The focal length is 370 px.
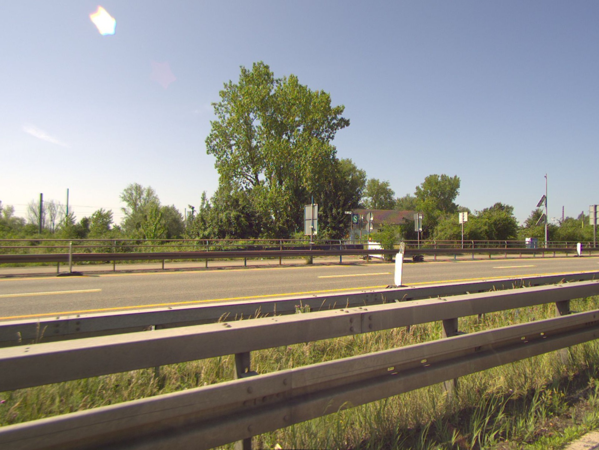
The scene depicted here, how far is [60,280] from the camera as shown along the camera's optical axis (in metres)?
12.1

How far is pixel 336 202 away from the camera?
96.2ft

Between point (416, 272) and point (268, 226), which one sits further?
point (268, 226)

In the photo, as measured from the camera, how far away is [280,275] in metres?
14.5

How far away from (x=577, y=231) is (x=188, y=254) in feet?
152

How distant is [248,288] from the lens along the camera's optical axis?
11.2 metres

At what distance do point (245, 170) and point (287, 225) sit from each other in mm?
9378

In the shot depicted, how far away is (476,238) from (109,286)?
32.1 meters

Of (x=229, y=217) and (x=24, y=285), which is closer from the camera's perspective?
(x=24, y=285)

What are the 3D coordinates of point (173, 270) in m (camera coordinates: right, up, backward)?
(-5.23, -1.81, -15.25)

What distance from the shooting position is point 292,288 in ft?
38.1

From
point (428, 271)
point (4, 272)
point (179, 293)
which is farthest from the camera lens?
point (428, 271)

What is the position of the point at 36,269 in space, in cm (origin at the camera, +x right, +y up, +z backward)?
(-1035, -169, -1438)

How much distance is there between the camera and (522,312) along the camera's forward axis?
20.0ft

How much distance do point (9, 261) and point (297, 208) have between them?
762 inches

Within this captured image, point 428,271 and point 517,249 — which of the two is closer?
point 428,271

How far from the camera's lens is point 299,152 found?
3259 cm

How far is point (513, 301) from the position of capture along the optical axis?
375 centimetres

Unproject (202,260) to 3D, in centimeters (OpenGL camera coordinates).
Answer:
(-506, -177, -1922)

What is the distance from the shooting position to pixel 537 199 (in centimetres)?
3994

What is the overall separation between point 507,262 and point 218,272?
17461 mm

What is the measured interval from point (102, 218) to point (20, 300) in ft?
170

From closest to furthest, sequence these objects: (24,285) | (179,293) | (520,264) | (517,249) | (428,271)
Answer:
(179,293), (24,285), (428,271), (520,264), (517,249)
